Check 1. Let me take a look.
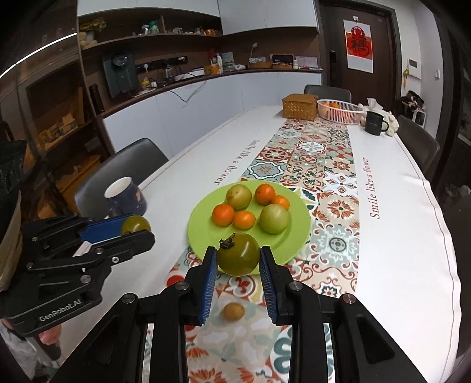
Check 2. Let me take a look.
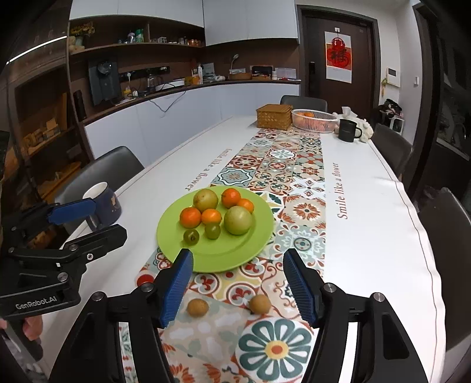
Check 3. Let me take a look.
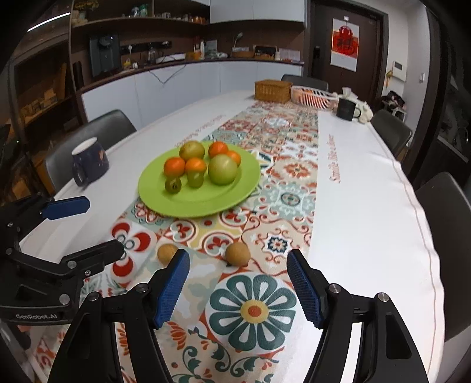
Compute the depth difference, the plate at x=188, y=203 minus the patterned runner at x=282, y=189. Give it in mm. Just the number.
-42

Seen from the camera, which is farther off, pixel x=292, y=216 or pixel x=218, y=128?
pixel x=218, y=128

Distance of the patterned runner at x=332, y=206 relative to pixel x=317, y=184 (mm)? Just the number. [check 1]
78

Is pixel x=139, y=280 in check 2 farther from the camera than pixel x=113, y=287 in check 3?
yes

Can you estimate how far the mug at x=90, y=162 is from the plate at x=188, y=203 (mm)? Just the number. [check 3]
281

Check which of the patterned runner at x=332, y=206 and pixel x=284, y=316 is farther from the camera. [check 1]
patterned runner at x=332, y=206

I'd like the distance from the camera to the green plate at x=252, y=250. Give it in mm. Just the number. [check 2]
275

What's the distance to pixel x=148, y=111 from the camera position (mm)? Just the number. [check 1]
917

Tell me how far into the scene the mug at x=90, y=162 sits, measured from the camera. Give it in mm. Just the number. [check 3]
303

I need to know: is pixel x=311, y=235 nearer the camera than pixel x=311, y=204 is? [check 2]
yes

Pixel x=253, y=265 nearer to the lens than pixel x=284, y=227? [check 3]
yes

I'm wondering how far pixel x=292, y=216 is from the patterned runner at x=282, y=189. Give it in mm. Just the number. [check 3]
63

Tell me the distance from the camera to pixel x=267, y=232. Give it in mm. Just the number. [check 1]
302

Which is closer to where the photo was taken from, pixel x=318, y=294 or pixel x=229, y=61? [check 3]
pixel x=318, y=294

